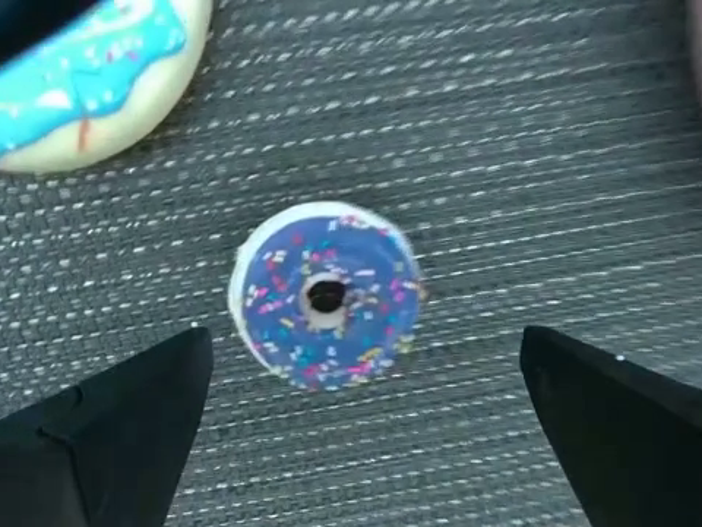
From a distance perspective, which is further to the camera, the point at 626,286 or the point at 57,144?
the point at 626,286

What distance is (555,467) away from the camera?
0.528 ft

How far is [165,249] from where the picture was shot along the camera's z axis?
127mm

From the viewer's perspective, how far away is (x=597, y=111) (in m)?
0.130

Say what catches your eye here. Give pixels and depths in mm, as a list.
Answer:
- large light-blue donut (63,73): 88 mm
- small purple sprinkled donut (325,297): 119 mm

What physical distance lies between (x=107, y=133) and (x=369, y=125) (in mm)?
63

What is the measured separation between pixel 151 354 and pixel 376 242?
58 mm

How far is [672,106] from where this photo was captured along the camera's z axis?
5.20 inches

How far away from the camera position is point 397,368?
0.474ft

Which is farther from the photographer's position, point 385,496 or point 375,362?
point 385,496

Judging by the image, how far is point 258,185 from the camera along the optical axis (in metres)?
0.125

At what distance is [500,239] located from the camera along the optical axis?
5.39 inches

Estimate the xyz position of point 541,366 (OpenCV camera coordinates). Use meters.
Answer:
(0.040, 0.021, 0.100)

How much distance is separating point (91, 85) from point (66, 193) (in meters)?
0.042

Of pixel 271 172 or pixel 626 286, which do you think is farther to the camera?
pixel 626 286

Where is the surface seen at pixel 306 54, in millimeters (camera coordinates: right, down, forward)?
(-11, -52, 118)

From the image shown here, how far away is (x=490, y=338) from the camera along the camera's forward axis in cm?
14.5

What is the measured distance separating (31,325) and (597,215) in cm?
16.4
